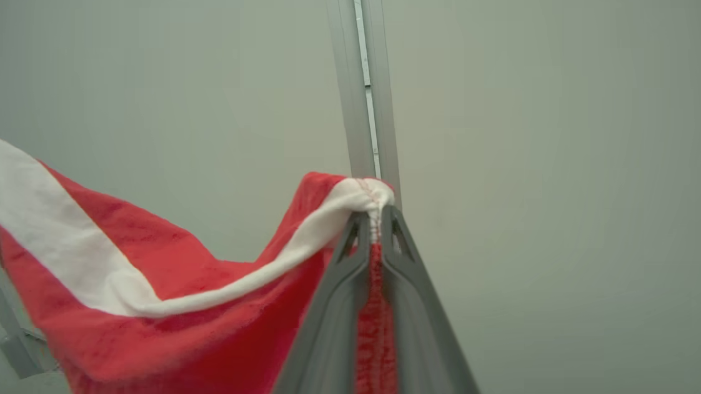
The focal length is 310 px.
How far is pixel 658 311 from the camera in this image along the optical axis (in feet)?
1.31

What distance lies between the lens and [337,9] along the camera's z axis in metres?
0.44

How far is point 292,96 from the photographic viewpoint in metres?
0.49

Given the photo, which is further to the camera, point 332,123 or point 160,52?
point 160,52

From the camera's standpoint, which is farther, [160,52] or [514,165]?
[160,52]

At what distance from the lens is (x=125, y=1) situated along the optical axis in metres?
0.55

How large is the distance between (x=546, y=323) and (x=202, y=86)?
2.259 feet

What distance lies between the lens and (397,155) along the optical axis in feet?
1.55

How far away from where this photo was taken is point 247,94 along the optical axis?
52.1cm

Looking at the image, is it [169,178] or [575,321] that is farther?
[169,178]

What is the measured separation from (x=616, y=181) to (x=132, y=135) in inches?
32.86

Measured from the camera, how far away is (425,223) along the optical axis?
48.8 centimetres

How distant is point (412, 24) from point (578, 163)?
0.29 metres

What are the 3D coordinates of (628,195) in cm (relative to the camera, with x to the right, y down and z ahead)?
(36.2, -0.1, 37.8)

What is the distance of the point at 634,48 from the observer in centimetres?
33.5

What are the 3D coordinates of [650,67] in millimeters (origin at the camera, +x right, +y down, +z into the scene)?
(355, -154, 334)

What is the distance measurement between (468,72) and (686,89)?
252mm
